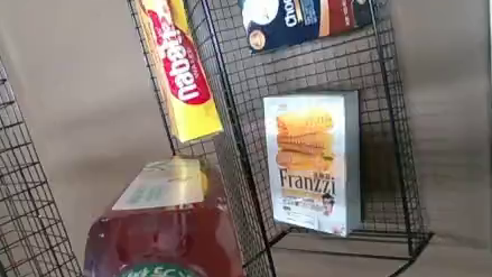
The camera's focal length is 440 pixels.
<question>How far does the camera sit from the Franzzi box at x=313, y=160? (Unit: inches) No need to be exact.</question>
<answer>Roughly 19 in.</answer>
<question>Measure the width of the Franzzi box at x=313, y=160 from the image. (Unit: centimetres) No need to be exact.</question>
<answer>About 10 cm, judging by the image.</answer>
